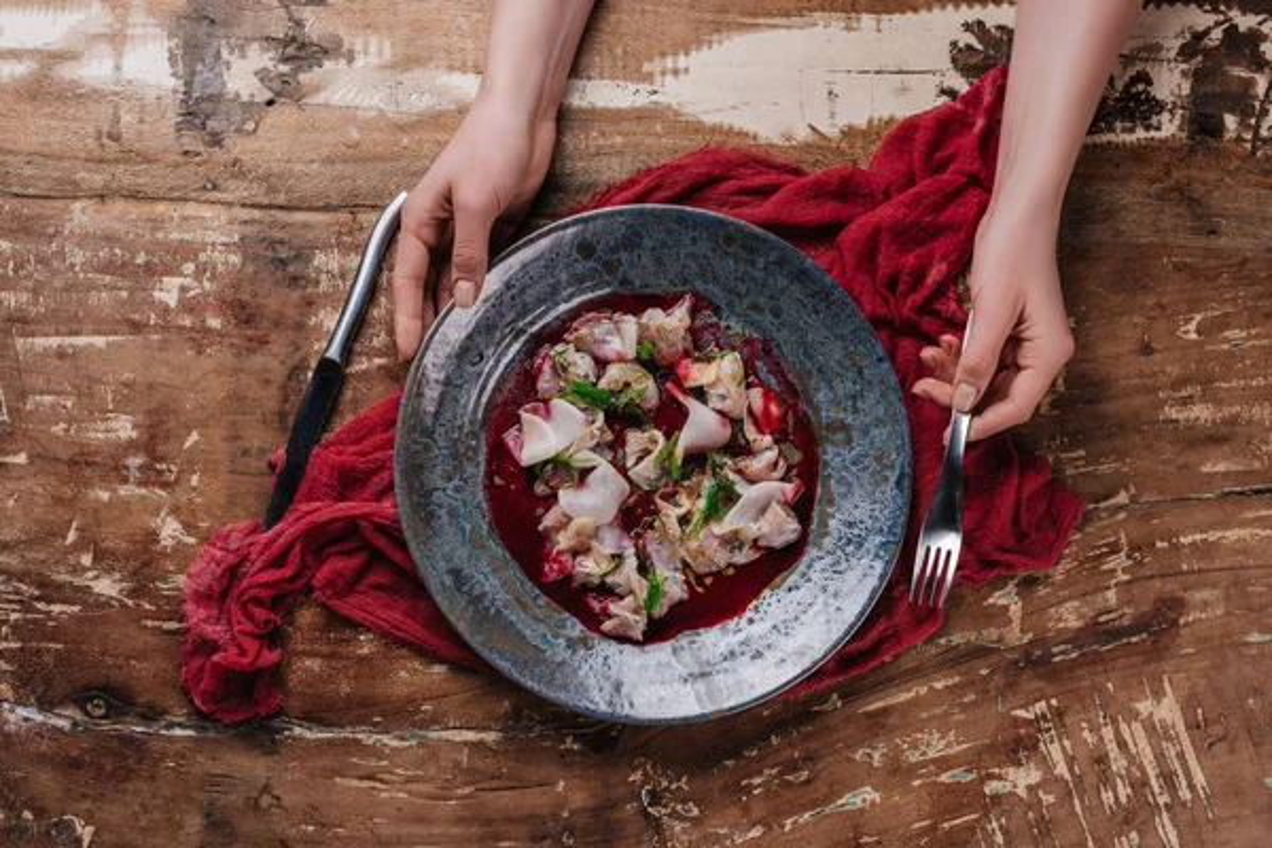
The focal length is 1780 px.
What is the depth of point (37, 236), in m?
1.045
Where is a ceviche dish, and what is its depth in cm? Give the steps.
Position in the image: (649, 465)
Edges: (620, 295), (679, 630)
Size in the image = √((679 - 620)² + (630 - 295)²) = 340 px
Physical size ≈ 19.4 cm
Depth = focal length × physical size / size in the image = 1780 × 19.4 / 340 = 101.6 cm
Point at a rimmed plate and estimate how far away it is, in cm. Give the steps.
Position in the image: (832, 410)
Edges: (399, 444), (908, 486)
Size in the image = √((908 - 399)² + (486 - 444)²) = 511 px
Physical size ≈ 29.0 cm
Depth = focal length × physical size / size in the image = 1780 × 29.0 / 511 = 101.0 cm
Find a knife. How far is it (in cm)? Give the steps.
Position in the image: (331, 365)
Edges: (268, 526), (403, 191)
Size in the image = √((403 - 268)² + (526 - 191)²) = 361 px
Physical size ≈ 20.7 cm
Depth = focal length × physical size / size in the image = 1780 × 20.7 / 361 = 102.1 cm
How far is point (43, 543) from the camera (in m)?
1.034
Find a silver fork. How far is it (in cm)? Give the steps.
Position in the image: (942, 520)
Edges: (927, 605), (969, 314)
Size in the image = √((969 - 927)² + (605 - 314)²) = 294 px
Physical size ≈ 16.4 cm
Depth = focal length × physical size / size in the image = 1780 × 16.4 / 294 = 99.3 cm
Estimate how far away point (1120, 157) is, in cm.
105.1
